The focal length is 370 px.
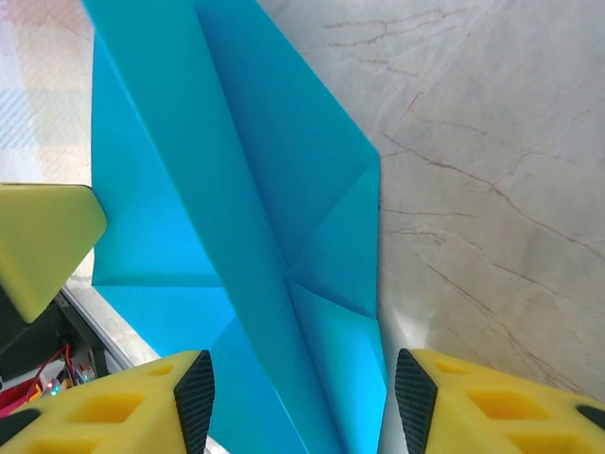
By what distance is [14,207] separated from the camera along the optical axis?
0.091 meters

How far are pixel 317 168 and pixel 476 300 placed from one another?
52 mm

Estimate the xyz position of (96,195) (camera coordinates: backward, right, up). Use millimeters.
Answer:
(-121, -66, 11)

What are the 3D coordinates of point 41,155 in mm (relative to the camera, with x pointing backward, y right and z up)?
(-316, -220, 62)

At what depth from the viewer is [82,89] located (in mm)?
215

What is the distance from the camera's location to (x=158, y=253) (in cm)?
12.7

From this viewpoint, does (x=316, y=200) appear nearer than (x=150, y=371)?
No

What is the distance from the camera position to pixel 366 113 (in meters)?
0.092

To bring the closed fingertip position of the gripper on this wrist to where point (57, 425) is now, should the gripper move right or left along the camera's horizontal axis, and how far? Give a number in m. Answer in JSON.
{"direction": "left", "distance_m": 0.040}

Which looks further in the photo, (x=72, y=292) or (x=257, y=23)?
(x=72, y=292)

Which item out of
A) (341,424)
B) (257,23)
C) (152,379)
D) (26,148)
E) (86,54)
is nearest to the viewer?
(152,379)

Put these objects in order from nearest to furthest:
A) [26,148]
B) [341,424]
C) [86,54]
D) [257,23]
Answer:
[257,23]
[341,424]
[86,54]
[26,148]

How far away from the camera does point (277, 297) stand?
11.4 cm

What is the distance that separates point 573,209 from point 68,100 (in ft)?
0.890

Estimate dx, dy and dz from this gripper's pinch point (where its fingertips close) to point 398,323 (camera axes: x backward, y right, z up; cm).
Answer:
(-0.8, 2.6, 0.9)

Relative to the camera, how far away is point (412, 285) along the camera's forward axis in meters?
0.095

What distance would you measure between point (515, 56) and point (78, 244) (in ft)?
0.387

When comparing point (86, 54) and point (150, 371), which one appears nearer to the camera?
point (150, 371)

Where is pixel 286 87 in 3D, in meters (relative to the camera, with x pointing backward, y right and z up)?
(-0.103, -0.003, 0.039)

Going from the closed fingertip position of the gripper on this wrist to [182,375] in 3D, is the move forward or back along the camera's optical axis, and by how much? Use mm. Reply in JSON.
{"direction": "back", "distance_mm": 18}

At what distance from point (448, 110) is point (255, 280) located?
0.065 metres

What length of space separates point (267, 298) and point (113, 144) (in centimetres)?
6.9

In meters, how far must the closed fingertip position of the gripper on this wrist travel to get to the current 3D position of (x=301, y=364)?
0.026

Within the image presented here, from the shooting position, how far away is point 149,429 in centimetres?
5.8

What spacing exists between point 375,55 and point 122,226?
95mm

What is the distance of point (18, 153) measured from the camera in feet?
1.235

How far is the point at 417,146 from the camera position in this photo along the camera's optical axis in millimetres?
85
